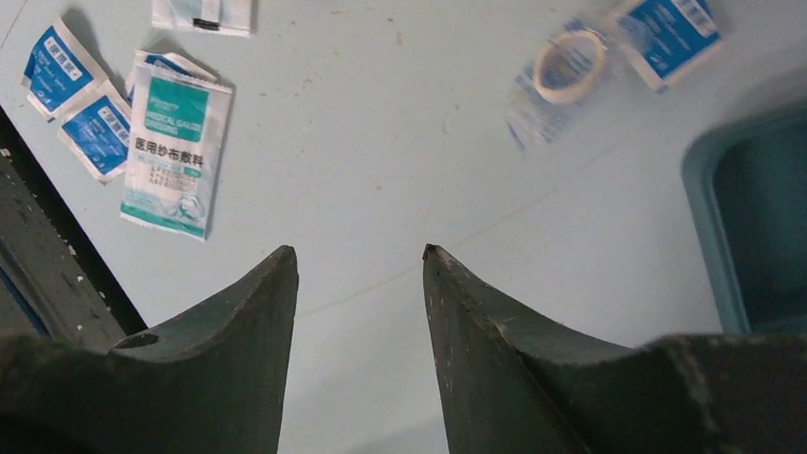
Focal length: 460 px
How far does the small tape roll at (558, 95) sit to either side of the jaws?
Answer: right: 0.101 metres
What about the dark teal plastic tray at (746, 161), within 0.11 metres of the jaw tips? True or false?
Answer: false
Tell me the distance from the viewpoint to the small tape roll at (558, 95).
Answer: ~0.232 metres
